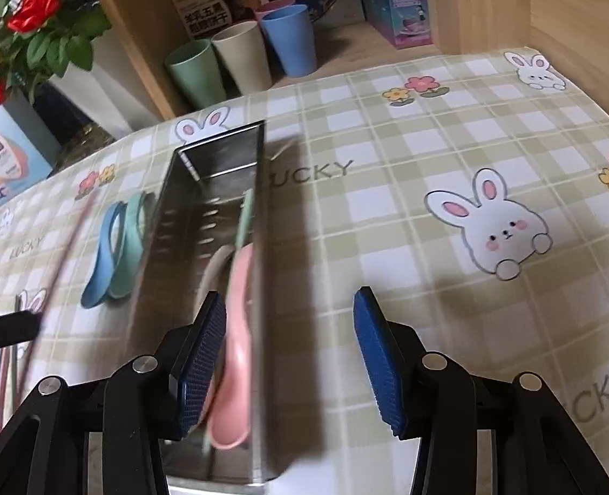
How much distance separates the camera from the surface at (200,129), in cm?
Roughly 37.8 cm
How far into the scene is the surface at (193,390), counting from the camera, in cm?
Roughly 7.8 cm
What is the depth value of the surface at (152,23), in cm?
Roughly 35.7 cm
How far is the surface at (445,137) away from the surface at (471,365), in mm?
Roughly 203 mm
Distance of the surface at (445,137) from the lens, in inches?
Roughly 10.8 in
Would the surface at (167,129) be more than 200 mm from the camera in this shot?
Yes
